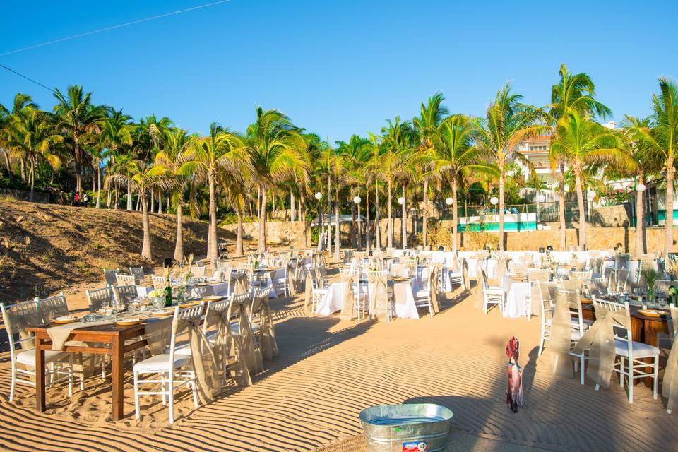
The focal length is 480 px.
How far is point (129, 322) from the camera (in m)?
4.898
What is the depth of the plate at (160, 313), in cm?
548.4
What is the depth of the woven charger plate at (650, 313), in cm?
566.4
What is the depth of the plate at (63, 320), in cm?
502.7
